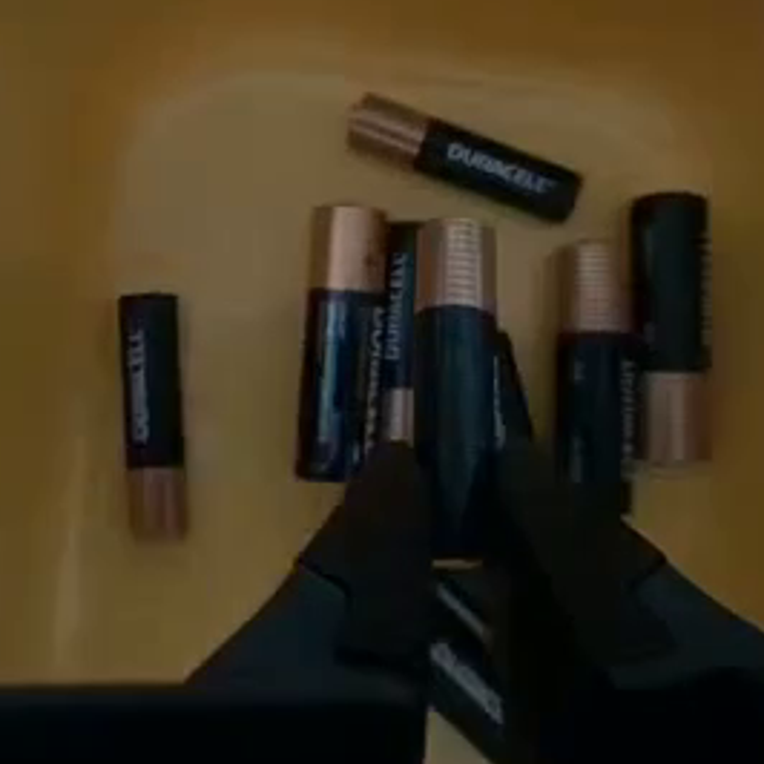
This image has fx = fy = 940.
Input: How far away does the dark-and-gold battery at x=348, y=225 sit from the point where this was shot? Report lengths in cm. Roughly is fine. Answer in JSON.
Output: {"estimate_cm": 17}
Input: Longest side of the dark-and-gold battery at x=348, y=225 — how long? Report lengths in cm. Roughly is fine. Answer in JSON.
Output: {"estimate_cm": 5}
